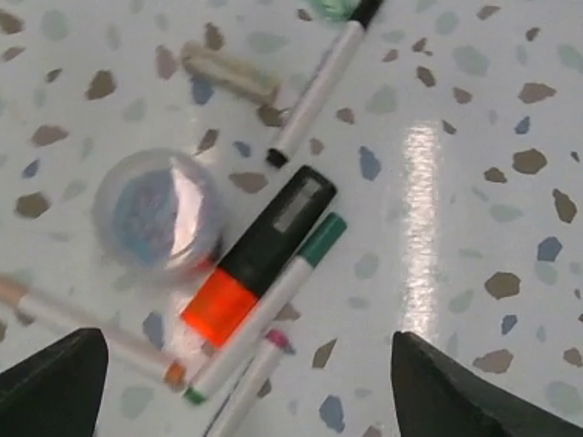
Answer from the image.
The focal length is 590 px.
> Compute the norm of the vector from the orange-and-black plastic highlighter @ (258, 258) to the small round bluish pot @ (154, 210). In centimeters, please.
About 5.8cm.
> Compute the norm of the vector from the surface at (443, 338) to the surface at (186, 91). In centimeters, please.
About 19.6cm.
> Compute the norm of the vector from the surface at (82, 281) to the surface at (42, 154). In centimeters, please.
About 7.5cm.
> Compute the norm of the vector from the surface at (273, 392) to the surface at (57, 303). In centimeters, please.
About 12.4cm.
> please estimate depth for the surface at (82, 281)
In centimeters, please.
That's 31.2cm.
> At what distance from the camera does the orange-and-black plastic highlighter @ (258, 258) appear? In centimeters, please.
The depth is 29.9cm.
